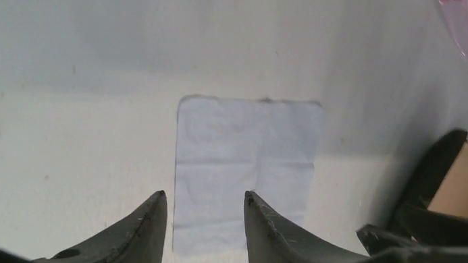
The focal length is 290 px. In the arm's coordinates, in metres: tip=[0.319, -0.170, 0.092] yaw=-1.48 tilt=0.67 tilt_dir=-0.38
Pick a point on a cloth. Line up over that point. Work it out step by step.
Cloth: at (247, 139)
Spot straight below the gripper: (168, 156)
Offset right in the picture ≈ 0.067 m
Offset up in the picture ≈ 0.008 m
Picture right, in the arm's axes = (cos(yaw), sin(yaw)) = (cos(-1.48), sin(-1.48)) = (0.091, -0.996)
Picture up, in the arm's axes = (-sin(yaw), cos(yaw)) = (0.996, 0.091)
Move = offset right · picture right + offset up · picture up = 0.067 · (0.091, -0.996) + 0.008 · (0.996, 0.091) = (0.014, -0.066) m
New position = tip + move = (0.319, -0.170) + (0.014, -0.066) = (0.333, -0.236) m
Distance to move = √(0.014² + (-0.066)²) = 0.067 m
Lined up already (within 0.02 m)? 0.067 ≥ 0.02, so no
